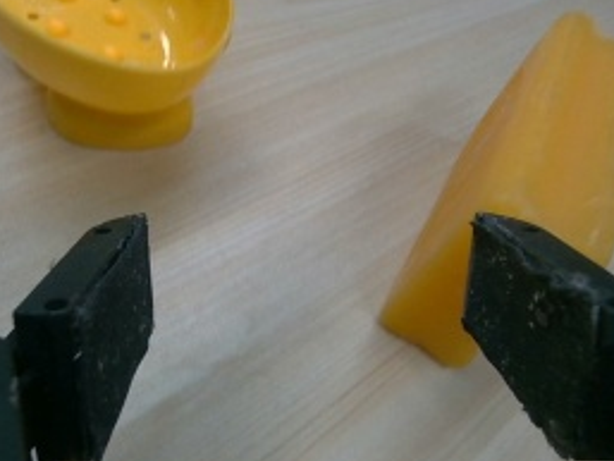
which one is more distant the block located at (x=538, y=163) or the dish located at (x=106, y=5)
dish
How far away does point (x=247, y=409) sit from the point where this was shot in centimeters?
14.3
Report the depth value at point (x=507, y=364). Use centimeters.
9.0
